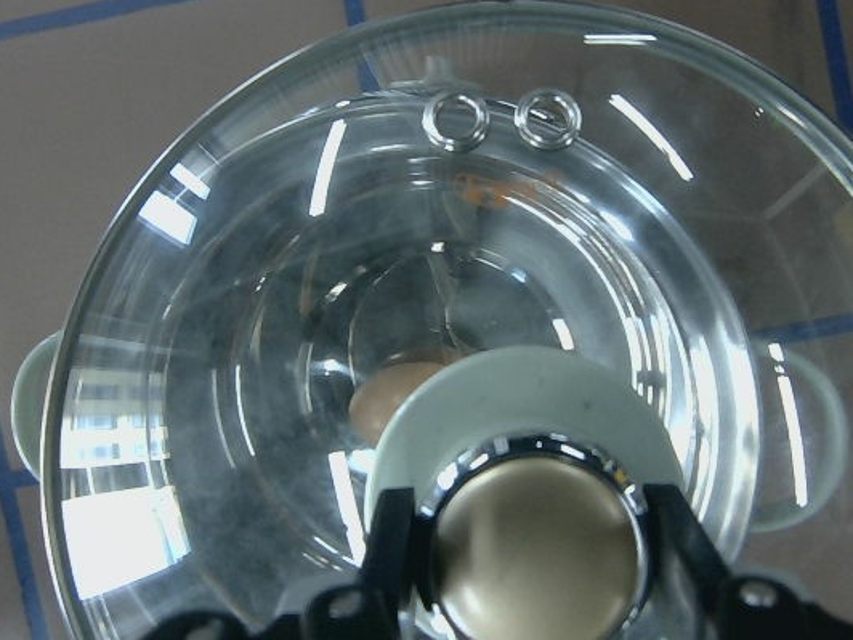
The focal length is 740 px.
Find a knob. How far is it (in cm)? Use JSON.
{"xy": [541, 542], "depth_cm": 13.7}
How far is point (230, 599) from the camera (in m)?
0.22
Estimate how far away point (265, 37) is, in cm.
38.7
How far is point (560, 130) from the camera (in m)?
0.22
